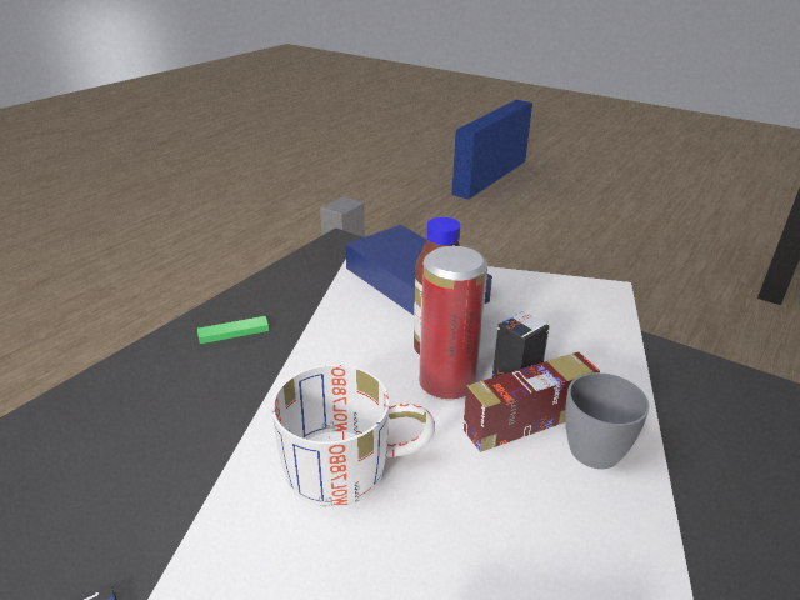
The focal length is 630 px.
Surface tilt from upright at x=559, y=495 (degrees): 90
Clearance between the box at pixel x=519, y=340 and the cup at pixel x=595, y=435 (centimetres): 5.0
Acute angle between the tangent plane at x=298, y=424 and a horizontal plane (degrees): 85
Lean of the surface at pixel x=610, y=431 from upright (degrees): 1
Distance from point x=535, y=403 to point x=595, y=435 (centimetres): 5.7
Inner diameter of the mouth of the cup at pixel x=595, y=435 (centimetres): 5.7
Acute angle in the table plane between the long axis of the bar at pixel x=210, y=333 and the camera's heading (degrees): 70
